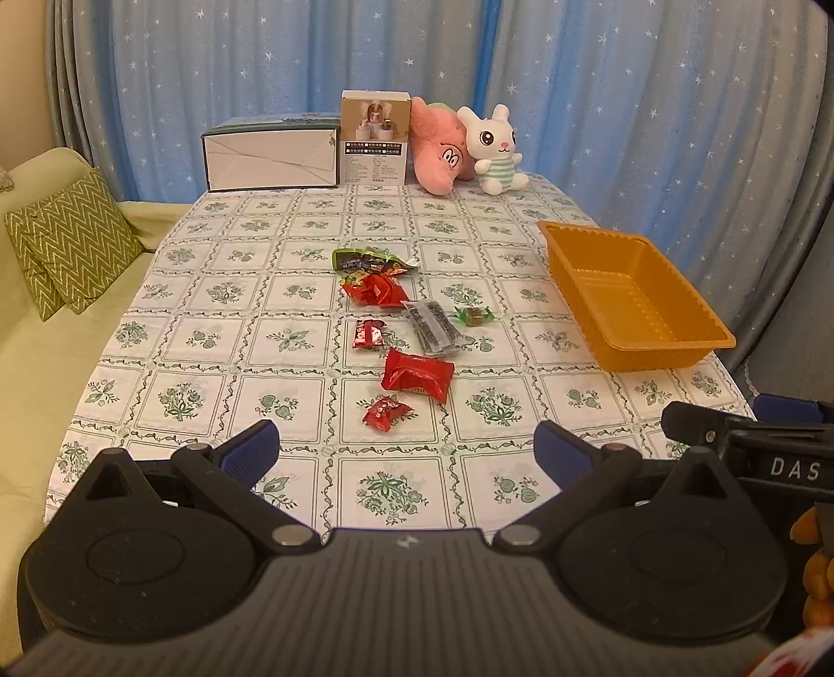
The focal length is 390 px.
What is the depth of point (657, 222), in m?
0.984
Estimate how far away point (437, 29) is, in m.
0.717
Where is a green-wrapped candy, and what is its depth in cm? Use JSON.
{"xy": [474, 315], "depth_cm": 44.1}
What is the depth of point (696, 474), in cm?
6.9
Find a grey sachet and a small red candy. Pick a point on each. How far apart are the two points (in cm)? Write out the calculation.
Grey sachet: at (431, 327), depth ≈ 40.8 cm
Small red candy: at (388, 413), depth ≈ 32.7 cm
Gap across the image ≈ 8.5 cm
Depth gap = 40.8 − 32.7 = 8.1 cm
Straight-line distance = √(gap across the image² + depth gap²) = √(8.5² + 8.1²) = 11.7 cm
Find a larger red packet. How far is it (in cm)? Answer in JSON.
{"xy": [417, 375], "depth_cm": 34.9}
